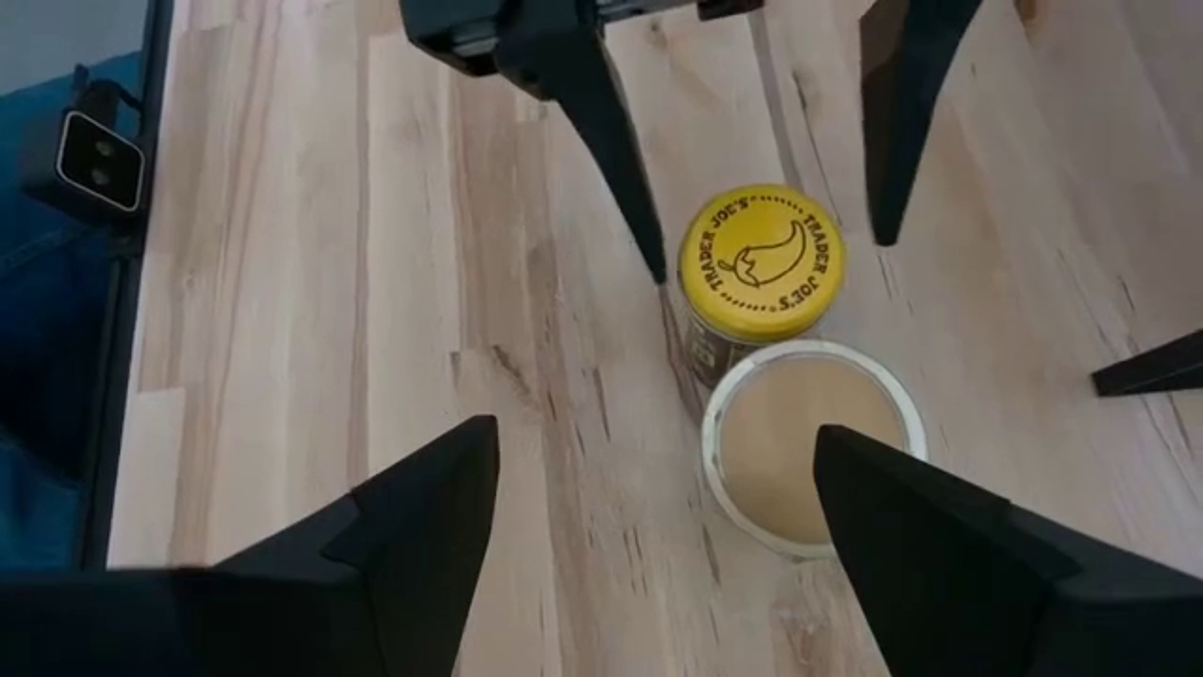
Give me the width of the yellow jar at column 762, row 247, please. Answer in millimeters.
49

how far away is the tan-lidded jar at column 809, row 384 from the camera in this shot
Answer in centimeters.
17

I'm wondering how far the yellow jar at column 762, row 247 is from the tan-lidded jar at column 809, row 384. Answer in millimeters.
43

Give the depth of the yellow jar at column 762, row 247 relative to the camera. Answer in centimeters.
18

